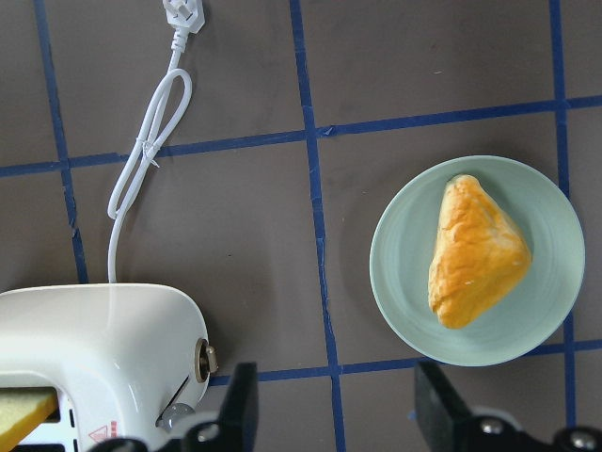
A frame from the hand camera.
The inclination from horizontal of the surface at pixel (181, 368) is 89°.
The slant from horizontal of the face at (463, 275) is 13°.
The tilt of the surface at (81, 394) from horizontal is 2°.
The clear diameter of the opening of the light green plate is 18.9cm.
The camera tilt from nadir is 7°.
